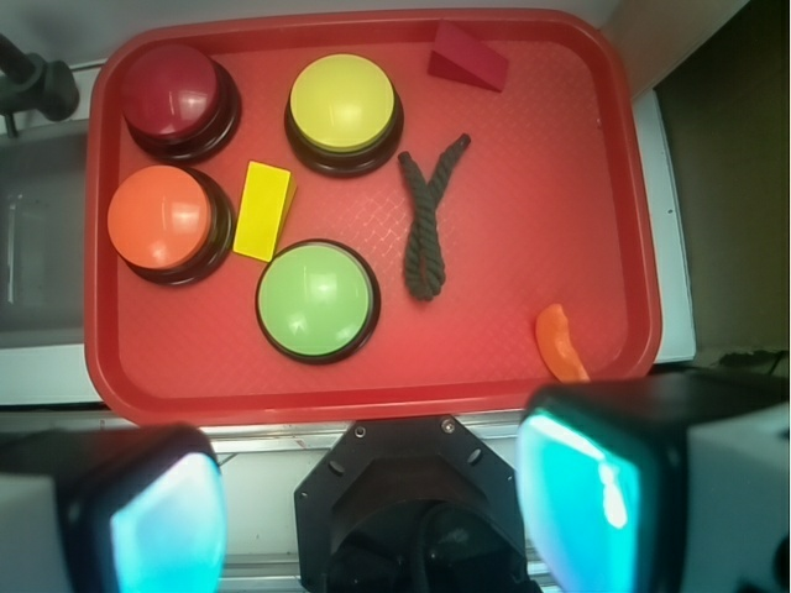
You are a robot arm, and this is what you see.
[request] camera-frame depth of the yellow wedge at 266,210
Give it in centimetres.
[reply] approximately 28.7 cm
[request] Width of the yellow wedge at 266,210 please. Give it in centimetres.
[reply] approximately 3.2 cm
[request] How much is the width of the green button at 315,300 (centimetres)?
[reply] approximately 8.1 cm
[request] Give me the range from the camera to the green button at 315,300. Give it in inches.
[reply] approximately 10.4 in
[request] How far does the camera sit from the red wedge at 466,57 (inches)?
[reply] approximately 12.0 in
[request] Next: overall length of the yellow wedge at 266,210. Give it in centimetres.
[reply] approximately 6.5 cm
